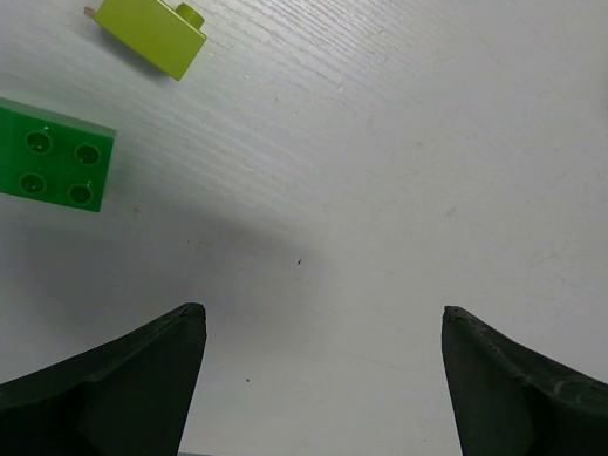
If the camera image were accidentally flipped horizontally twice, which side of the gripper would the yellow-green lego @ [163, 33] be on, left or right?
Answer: left
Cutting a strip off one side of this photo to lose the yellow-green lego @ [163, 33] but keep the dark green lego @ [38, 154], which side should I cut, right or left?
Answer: right
